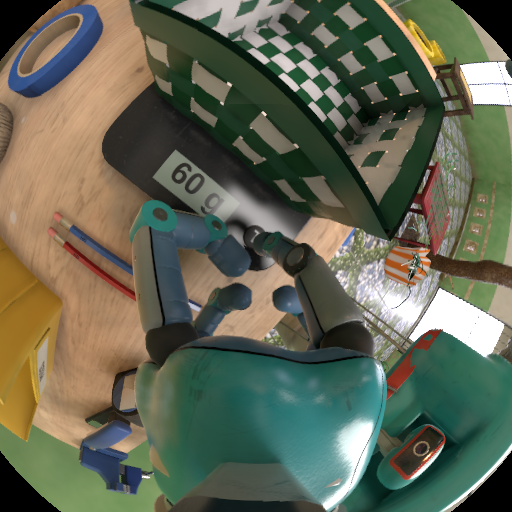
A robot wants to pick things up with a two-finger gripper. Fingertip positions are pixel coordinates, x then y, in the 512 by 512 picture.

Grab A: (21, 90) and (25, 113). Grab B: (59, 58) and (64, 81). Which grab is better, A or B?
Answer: B

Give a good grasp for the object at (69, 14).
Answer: [[63, 41], [114, 3]]

